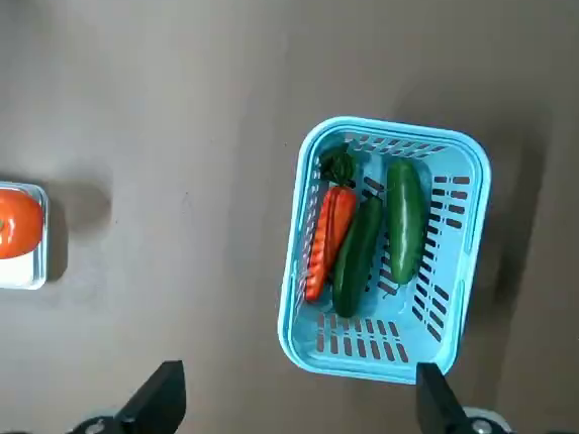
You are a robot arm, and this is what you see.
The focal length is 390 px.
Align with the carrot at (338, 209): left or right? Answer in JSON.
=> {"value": "right"}
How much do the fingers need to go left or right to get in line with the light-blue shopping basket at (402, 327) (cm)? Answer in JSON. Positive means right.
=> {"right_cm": 11.4}
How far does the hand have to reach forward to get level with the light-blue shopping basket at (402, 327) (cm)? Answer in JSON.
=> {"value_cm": 37.0}
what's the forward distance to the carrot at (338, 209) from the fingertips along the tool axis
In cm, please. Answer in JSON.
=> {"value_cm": 36.3}
